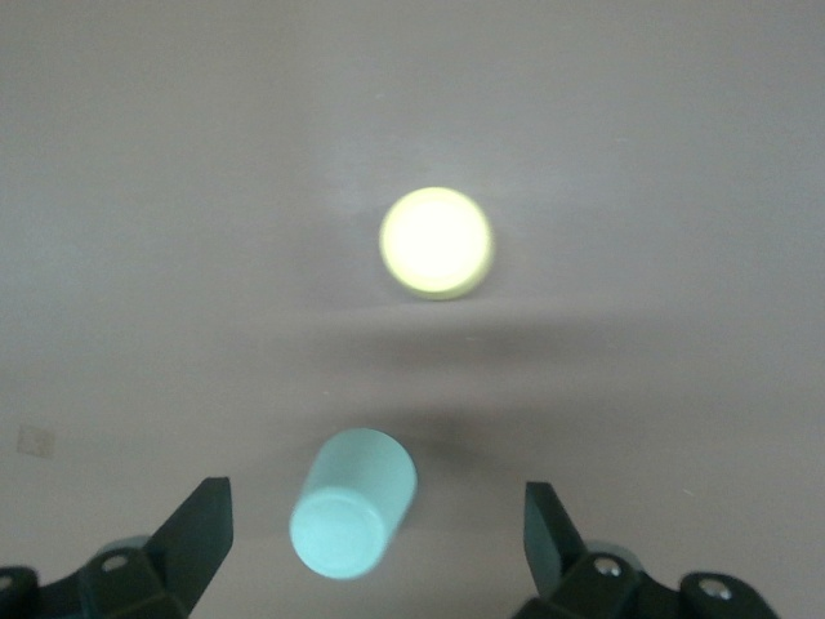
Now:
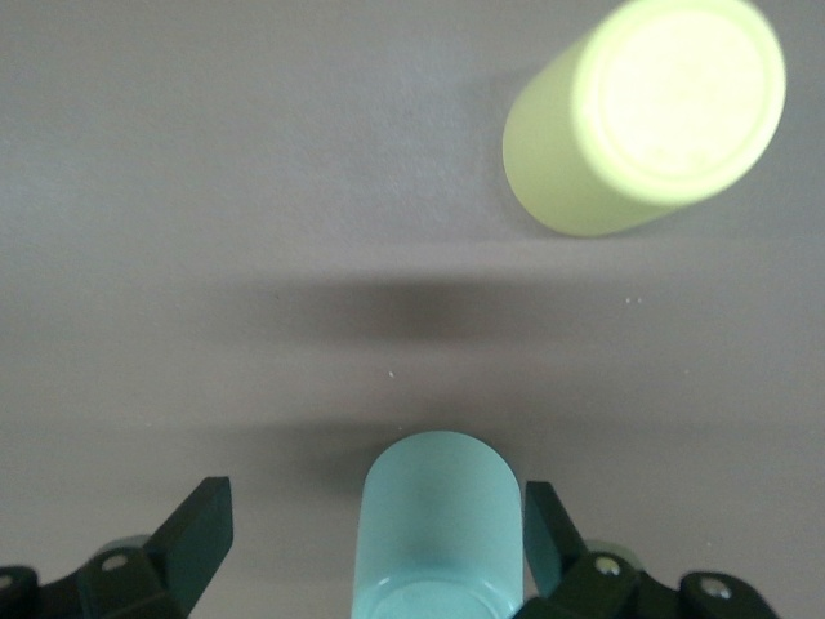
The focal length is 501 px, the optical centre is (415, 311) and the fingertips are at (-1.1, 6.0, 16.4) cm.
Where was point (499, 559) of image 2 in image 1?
[380, 498]
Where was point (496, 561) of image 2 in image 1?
[378, 496]
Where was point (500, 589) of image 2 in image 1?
[376, 513]
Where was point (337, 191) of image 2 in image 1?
[286, 280]
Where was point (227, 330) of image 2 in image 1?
[222, 370]
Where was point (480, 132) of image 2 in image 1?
[368, 241]
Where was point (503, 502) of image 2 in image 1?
[393, 469]
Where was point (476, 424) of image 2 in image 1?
[382, 423]
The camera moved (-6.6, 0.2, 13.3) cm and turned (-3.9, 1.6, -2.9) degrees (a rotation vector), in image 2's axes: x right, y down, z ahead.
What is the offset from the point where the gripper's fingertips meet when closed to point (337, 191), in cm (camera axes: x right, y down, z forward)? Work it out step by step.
In image 1: (286, 280)
Lens distortion: small
Without the rotation = (286, 280) rotated by (3.9, -1.6, 2.9) degrees = (273, 238)
Shift in x = 273 - 337 = -64 px
Pixels from centre = 273 - 415 = -142 px
Depth = (focal length · move right - pixels from centre · move ahead) / shift = (501 · (-6.6) - (-142) · 13.3) / (-64) = (-3306.6 - (-1888.6)) / (-64) = -1418 / (-64) = 22.2 cm
Right of the camera = (x - centre x) · depth / focal length = (337 - 415) · 22.2 / 501 = -3.5 cm
Down from the camera = (y - centre y) · depth / focal length = (191 - 311) · 22.2 / 501 = -5.3 cm
Offset = (right, down, depth) - fingertips = (-3.5, -5.3, 22.2) - (-1.1, 6.0, 16.4) = (-2.4, -11.3, 5.8) cm
Between the fingers? no
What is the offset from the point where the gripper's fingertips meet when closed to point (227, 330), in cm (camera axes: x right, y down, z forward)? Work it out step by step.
In image 1: (222, 370)
Lens distortion: small, but there's too little parallax to triangulate reliably
Depth by eye ≈ 23.2 cm
Right of the camera = (x - centre x) · depth / focal length = (227 - 415) · 23.2 / 501 = -8.7 cm
Down from the camera = (y - centre y) · depth / focal length = (330 - 311) · 23.2 / 501 = 0.9 cm
Offset = (right, down, depth) - fingertips = (-8.7, 0.9, 23.2) - (-1.1, 6.0, 16.4) = (-7.6, -5.1, 6.8) cm
Between the fingers? no
